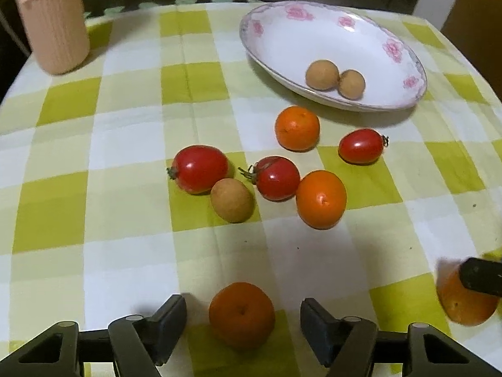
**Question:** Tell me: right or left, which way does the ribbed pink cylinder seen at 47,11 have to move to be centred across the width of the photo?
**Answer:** right

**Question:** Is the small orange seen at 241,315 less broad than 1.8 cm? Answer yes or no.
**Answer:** no

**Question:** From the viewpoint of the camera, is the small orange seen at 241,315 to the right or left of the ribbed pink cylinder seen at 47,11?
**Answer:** right

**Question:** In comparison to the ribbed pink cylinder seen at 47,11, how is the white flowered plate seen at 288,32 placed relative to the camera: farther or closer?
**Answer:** farther

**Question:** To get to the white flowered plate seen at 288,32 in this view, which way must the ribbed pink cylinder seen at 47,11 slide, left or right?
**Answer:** right

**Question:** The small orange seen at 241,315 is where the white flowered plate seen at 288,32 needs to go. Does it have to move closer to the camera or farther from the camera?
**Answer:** closer

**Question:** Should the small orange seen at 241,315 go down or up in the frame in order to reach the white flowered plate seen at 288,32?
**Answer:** up

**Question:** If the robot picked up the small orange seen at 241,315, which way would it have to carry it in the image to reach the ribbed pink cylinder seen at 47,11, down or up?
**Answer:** up

